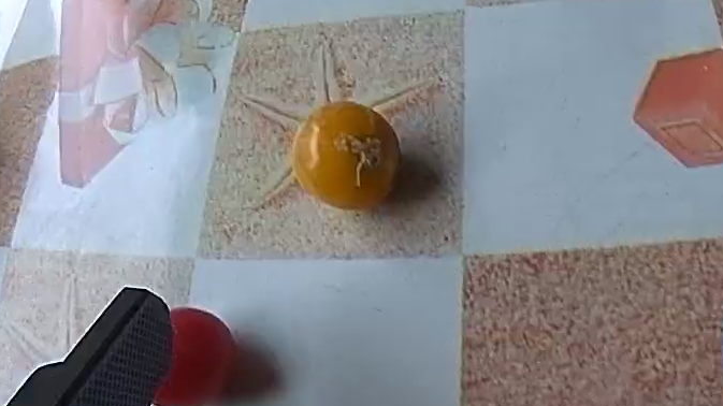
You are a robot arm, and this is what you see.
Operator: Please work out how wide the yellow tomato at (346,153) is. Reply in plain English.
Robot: Width-wise, the yellow tomato at (346,153) comes in at 2.3 cm.
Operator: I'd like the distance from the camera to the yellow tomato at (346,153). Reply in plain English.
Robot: In camera coordinates, the yellow tomato at (346,153) has a depth of 13.2 cm.
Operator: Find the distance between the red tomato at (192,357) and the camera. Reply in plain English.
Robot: The z-distance from the camera to the red tomato at (192,357) is 11.8 cm.
